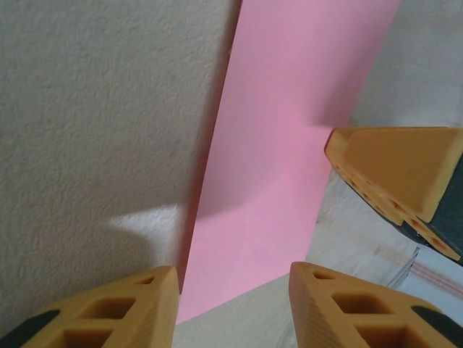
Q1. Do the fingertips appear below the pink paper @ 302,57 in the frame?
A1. Yes

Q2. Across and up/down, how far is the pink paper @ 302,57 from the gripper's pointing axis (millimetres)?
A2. Right 28 mm, up 64 mm

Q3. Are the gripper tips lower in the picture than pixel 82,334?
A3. No

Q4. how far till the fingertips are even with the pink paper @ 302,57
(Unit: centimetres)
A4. 5.0 cm

